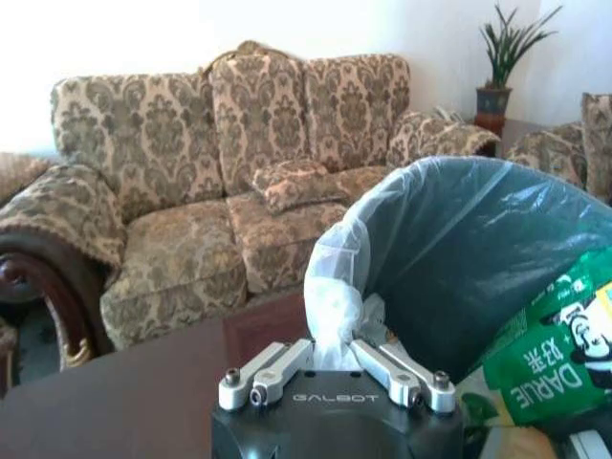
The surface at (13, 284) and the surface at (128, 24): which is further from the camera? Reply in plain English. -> The surface at (128, 24) sits farther back.
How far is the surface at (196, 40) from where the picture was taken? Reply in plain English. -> Maybe 183 cm.
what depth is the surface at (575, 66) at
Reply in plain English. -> Its depth is about 264 cm.
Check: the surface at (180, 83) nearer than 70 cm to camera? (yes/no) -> no
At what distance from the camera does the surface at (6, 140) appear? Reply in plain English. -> About 164 cm.
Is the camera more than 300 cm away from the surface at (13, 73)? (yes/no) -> no
